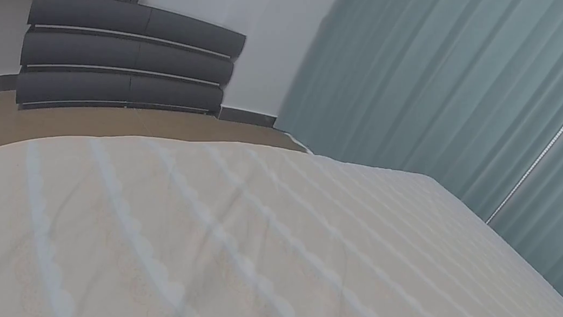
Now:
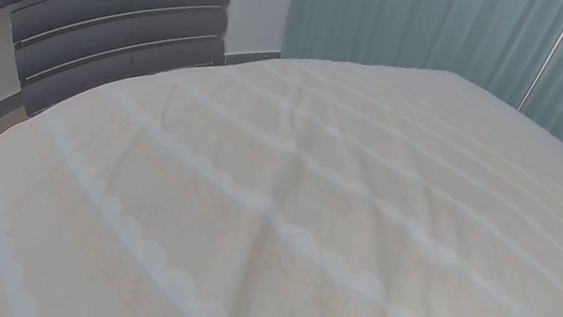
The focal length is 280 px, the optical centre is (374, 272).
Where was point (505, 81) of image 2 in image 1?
[484, 187]
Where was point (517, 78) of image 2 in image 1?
[496, 185]
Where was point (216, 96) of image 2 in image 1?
[134, 191]
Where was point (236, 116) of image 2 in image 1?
[138, 230]
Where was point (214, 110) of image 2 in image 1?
[118, 216]
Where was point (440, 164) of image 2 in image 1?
out of view
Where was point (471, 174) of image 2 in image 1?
out of view
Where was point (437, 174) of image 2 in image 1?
out of view
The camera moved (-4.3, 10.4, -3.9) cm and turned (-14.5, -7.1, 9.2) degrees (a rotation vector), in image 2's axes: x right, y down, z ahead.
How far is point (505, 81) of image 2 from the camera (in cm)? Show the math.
In image 1: (484, 187)
Lens distortion: too large to triangulate
Depth ≈ 111.8 cm
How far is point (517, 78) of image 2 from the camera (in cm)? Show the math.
In image 1: (496, 185)
Lens distortion: too large to triangulate
Depth ≈ 108.3 cm
